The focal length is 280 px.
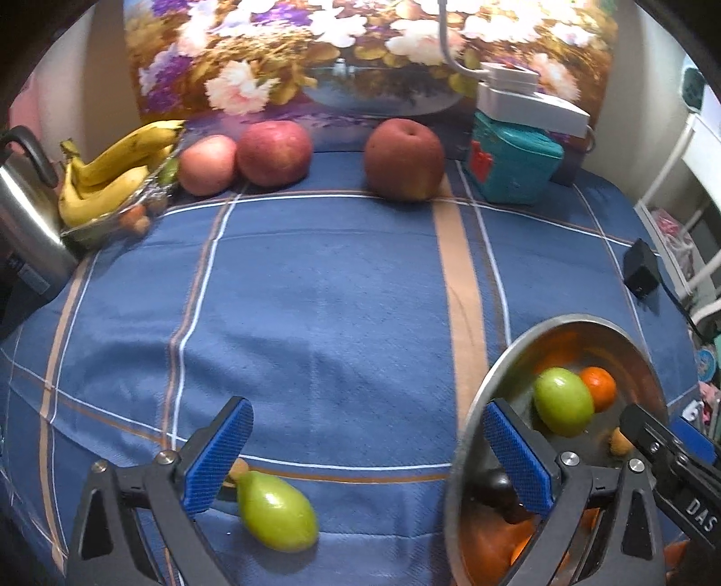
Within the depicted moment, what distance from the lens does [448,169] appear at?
0.266 m

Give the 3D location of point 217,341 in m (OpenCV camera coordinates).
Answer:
(-0.104, 0.017, 0.174)

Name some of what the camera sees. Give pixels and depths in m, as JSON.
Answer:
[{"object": "cloth", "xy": [338, 338], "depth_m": 0.175}]

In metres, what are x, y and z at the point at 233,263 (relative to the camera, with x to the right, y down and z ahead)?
(-0.107, -0.043, 0.203)

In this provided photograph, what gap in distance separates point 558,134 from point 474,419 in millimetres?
340

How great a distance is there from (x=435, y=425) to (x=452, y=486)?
44 mm

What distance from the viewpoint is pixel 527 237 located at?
222 millimetres

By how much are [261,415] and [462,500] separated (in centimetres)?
12.6

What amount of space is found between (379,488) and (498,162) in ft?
0.901

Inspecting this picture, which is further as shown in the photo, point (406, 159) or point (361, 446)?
point (406, 159)

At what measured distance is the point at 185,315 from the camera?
0.184 metres

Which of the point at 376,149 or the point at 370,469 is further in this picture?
the point at 376,149

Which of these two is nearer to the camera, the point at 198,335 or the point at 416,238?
the point at 198,335

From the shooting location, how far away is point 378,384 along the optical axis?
0.535 feet

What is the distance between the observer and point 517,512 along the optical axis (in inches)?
4.52

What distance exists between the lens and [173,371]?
164 mm

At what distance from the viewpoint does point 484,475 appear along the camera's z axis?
5.24 inches

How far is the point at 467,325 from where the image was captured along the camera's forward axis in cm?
17.9
